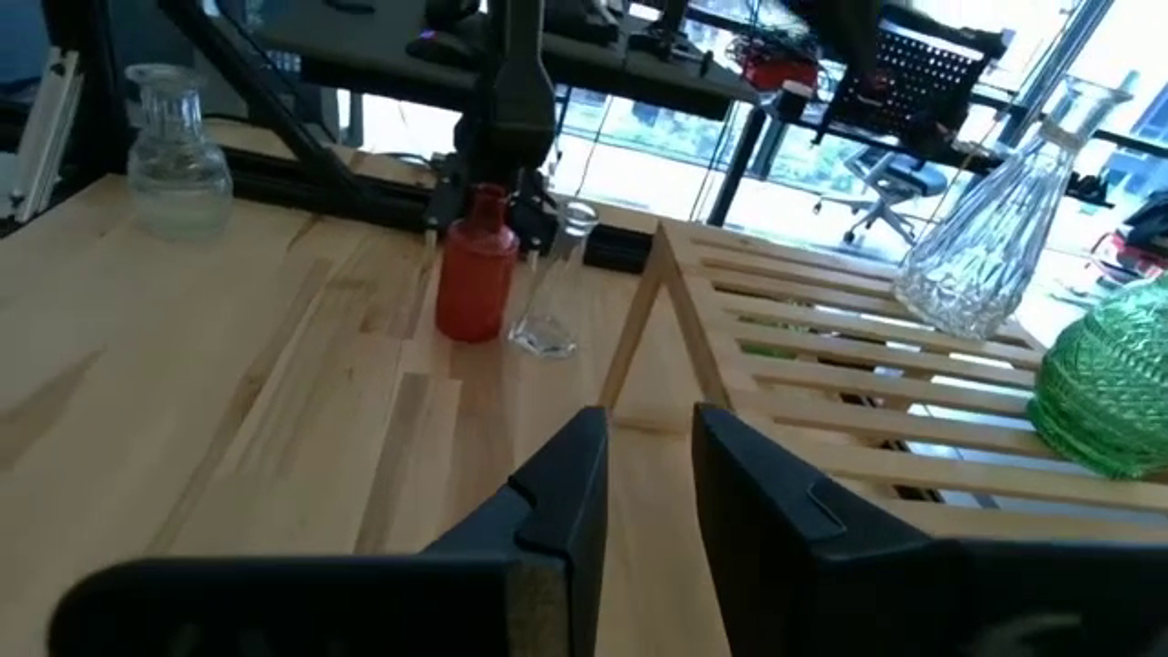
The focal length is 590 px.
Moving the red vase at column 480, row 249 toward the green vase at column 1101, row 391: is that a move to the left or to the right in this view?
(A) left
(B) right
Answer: B
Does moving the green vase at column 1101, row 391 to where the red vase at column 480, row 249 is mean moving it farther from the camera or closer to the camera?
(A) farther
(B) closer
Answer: A
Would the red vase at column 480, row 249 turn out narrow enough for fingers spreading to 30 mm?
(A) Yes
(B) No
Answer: B
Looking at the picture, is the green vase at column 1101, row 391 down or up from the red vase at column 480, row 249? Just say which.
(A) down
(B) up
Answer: A
